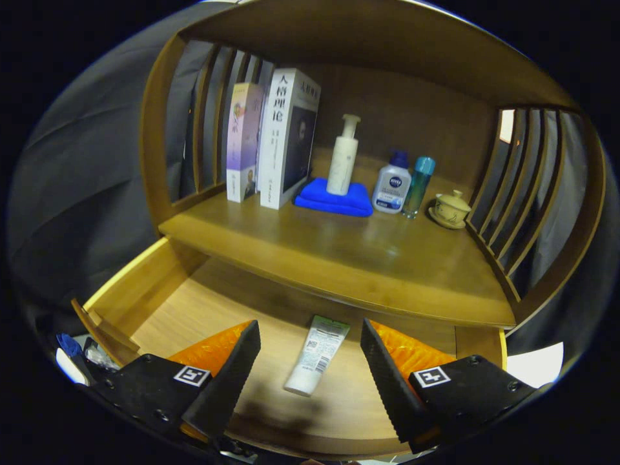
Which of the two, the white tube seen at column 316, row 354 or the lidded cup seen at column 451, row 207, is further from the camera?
Looks like the lidded cup.

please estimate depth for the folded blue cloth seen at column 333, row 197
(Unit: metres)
Estimated at 0.353m.

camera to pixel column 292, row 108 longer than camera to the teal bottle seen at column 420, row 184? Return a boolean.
False

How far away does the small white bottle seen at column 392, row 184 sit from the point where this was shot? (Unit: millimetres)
Somewhere near 351mm.

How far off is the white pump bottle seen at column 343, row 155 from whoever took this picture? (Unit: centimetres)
36.1cm.

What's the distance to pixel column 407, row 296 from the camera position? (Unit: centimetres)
Around 20.1cm.

